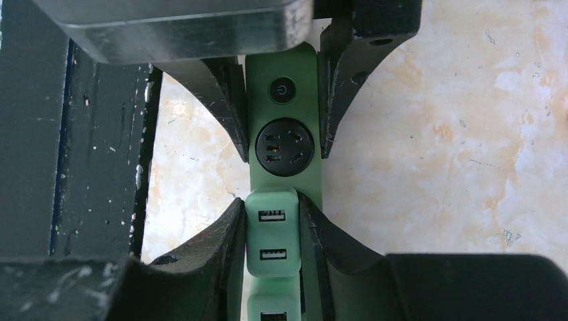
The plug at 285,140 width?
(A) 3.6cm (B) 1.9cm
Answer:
A
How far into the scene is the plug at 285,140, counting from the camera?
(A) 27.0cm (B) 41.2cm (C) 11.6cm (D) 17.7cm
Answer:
D
